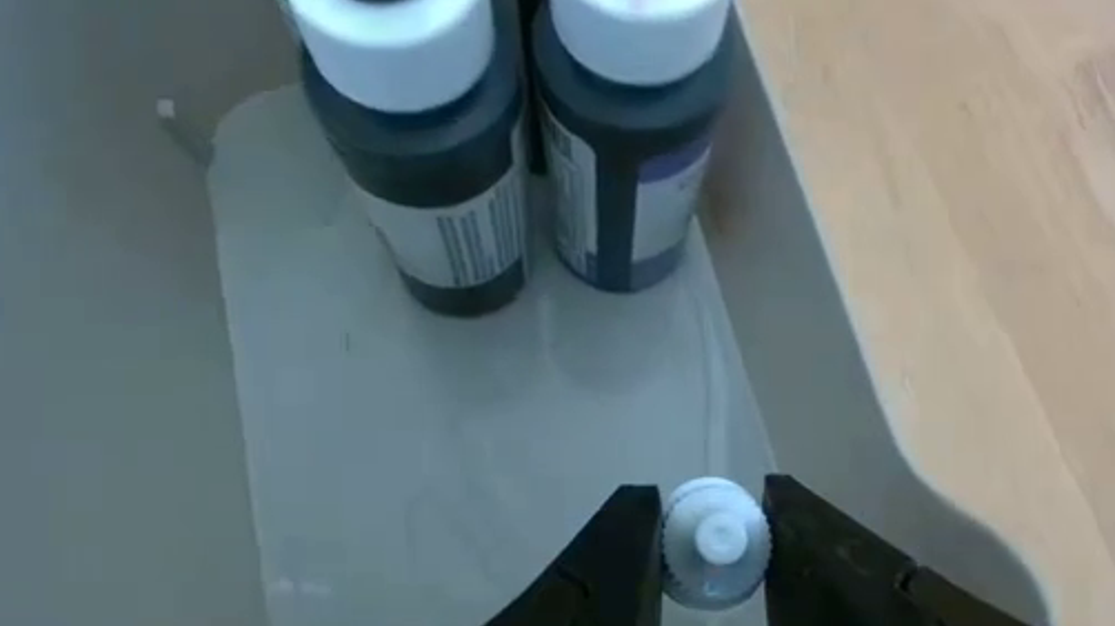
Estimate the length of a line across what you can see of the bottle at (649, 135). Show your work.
Actual size ≈ 3.0 cm
Edges: (545, 135), (709, 135)
Size in pixels = 709 - 545 = 164 px
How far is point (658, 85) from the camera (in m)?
0.116
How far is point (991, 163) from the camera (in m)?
0.216
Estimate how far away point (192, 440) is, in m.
0.147
